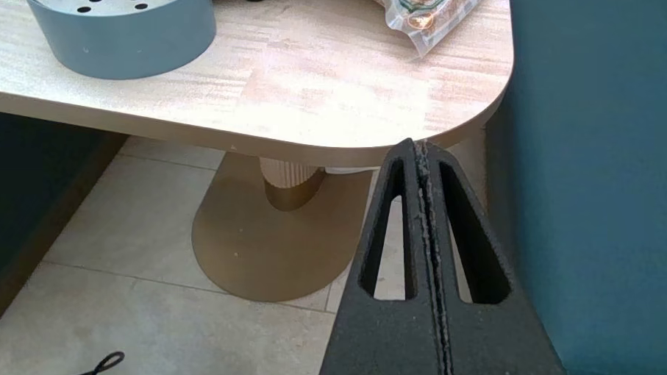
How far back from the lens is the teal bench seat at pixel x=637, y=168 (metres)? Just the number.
0.715
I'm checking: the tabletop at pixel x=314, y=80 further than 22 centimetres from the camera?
Yes
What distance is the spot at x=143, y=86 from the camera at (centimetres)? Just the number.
34.2
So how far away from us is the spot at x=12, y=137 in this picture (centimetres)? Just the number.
87.0
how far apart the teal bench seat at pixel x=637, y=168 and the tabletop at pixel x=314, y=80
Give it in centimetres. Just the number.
62.0
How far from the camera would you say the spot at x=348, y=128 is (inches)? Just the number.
12.7
